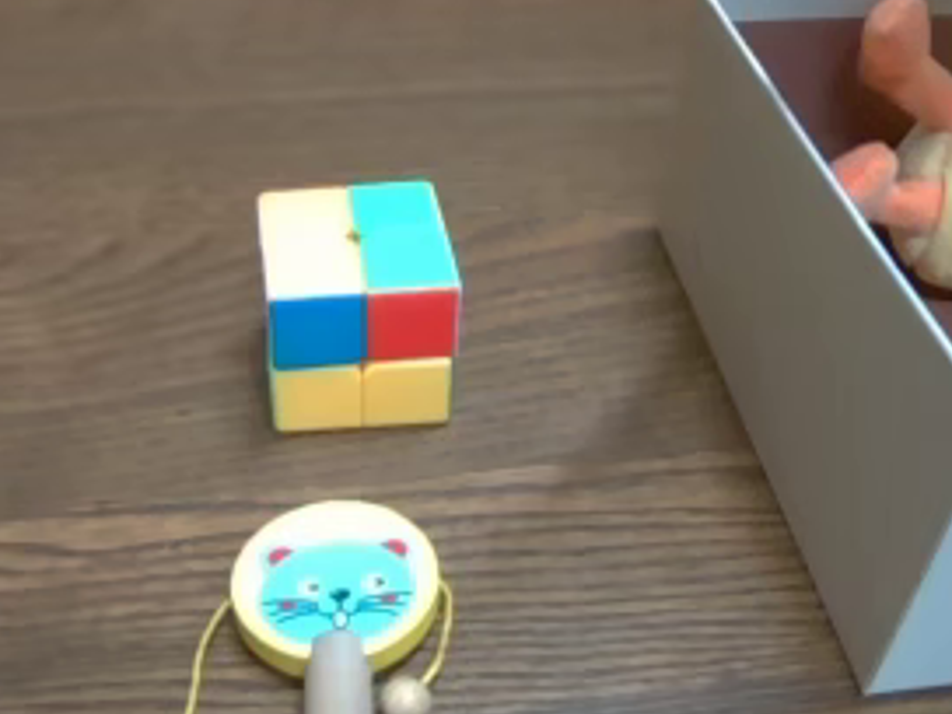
How wide do my fingers need to spread to hold the cube at x=358, y=260? Answer: 49 millimeters
